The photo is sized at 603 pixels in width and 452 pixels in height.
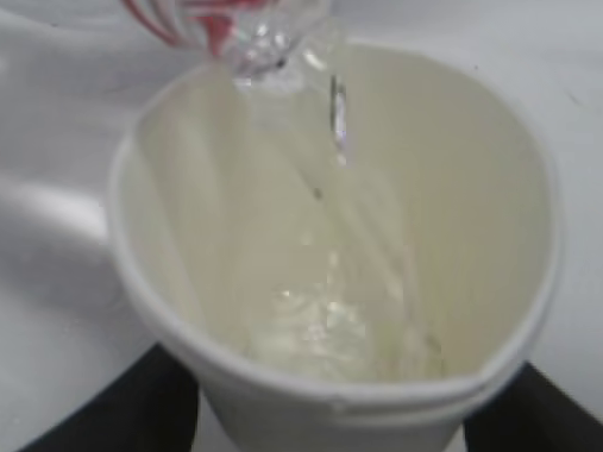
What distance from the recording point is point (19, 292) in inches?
7.55

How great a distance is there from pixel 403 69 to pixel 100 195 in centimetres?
14.4

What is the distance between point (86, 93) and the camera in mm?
264

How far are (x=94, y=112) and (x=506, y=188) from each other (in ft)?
0.65

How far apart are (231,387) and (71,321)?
123mm

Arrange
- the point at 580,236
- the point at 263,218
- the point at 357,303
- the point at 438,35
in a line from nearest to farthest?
the point at 263,218
the point at 357,303
the point at 580,236
the point at 438,35

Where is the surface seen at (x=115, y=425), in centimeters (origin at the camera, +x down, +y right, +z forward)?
(2.8, -2.6, 8.5)

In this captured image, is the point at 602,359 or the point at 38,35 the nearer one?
the point at 602,359

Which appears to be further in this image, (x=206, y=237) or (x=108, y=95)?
(x=108, y=95)

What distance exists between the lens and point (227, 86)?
11.0 cm

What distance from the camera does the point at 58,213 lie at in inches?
8.44

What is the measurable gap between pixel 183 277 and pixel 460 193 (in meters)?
0.06

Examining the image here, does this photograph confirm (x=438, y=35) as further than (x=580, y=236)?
Yes

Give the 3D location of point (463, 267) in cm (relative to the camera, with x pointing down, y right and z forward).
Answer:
(0.9, 3.5, 12.4)

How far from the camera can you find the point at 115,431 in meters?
0.08

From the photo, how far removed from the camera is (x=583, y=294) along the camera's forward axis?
0.18 metres

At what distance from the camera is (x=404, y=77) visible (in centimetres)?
11.3

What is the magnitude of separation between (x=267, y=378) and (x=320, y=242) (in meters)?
0.08

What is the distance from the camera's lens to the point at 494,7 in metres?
0.29

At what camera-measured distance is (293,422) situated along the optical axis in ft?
0.25

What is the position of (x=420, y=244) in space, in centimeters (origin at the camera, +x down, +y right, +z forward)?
(0.4, 2.8, 13.7)

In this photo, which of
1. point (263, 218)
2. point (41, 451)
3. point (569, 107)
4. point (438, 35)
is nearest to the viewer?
point (41, 451)

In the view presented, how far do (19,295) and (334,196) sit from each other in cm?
11.4
